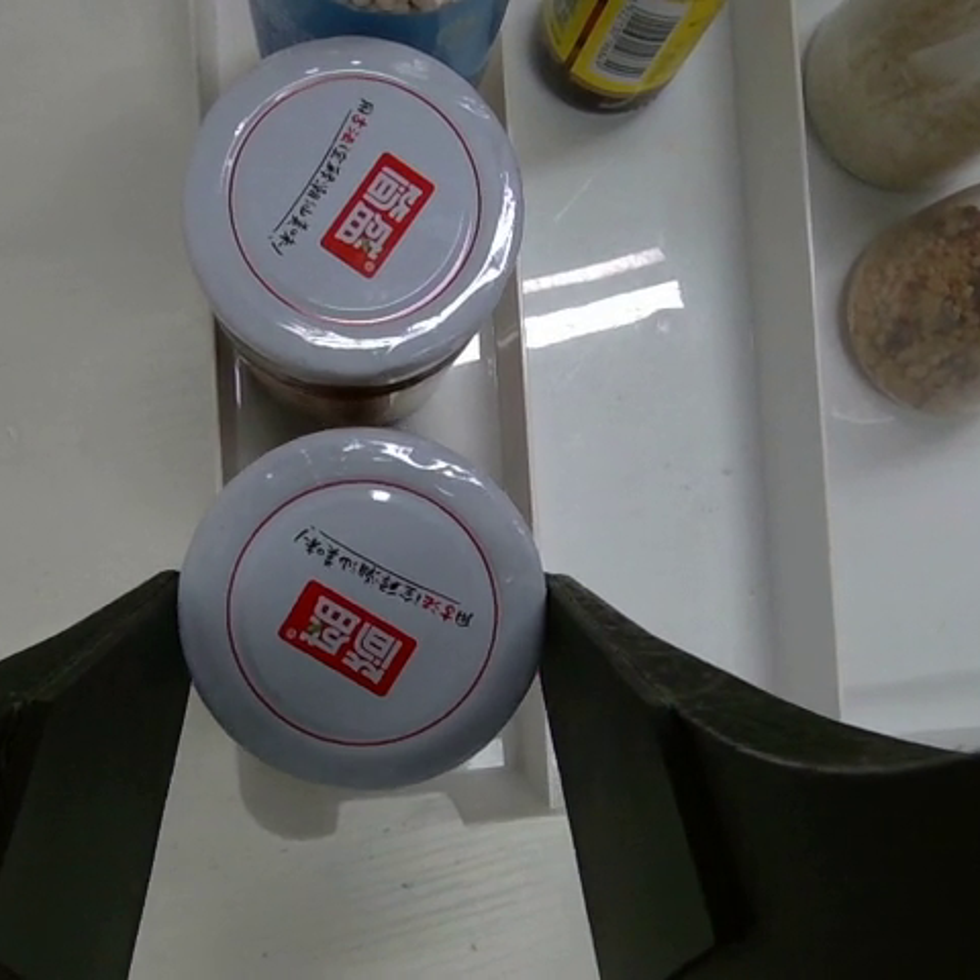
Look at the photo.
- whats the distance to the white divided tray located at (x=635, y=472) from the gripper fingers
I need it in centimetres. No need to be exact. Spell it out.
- Twelve centimetres.
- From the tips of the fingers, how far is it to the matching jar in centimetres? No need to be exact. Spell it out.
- Seven centimetres.
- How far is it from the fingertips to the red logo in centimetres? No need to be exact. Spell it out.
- Two centimetres.
